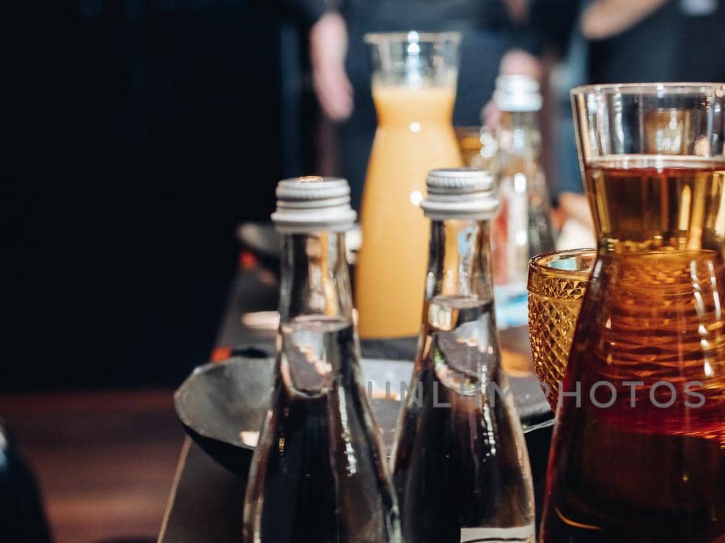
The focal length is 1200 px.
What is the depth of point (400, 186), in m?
1.129
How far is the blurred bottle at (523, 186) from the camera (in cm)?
126.5
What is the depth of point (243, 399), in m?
0.859
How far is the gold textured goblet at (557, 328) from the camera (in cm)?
71.4
